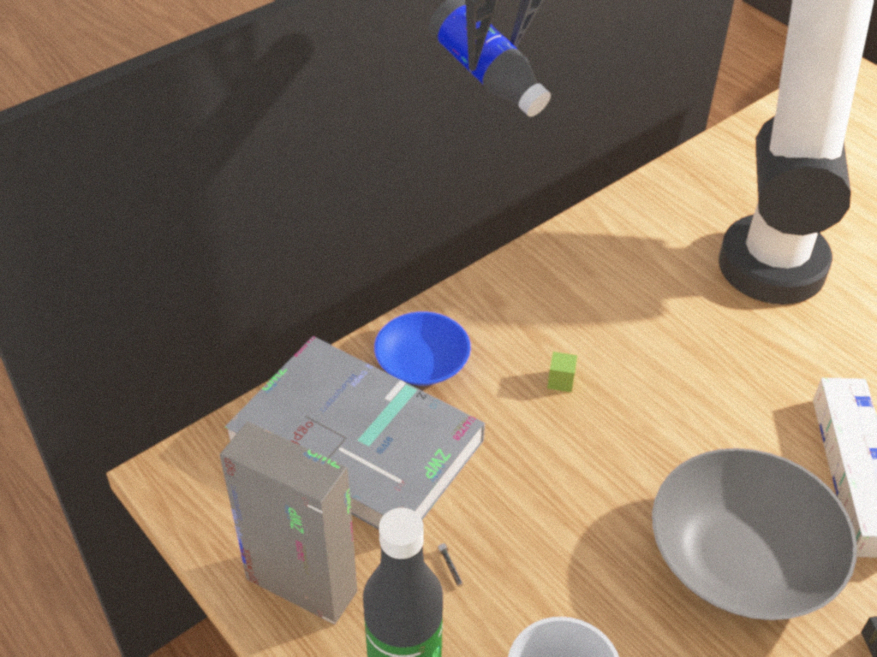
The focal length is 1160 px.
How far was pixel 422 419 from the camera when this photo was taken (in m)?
1.114

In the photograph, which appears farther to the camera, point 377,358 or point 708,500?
point 377,358

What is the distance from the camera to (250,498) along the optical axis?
91.5 cm

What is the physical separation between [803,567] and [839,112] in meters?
0.430

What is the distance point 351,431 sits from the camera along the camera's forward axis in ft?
3.620

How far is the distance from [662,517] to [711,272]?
14.31 inches

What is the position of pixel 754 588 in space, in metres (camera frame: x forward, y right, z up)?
(1.021, 0.278, -0.229)

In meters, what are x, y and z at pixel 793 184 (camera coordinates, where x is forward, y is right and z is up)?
(1.152, 0.352, 0.143)

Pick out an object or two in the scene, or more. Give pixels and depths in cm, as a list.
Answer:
- bolt (450, 564): 103.1 cm

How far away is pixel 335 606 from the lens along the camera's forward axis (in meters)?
0.979

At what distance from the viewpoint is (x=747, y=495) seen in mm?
1079

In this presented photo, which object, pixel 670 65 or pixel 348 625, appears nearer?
pixel 348 625

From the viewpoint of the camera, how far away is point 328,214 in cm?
141.5

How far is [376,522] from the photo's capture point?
3.477 ft

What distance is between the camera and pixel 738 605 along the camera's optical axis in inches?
39.39

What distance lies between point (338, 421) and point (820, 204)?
527 mm

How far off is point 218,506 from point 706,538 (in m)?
0.449

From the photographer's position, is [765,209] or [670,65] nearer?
[765,209]
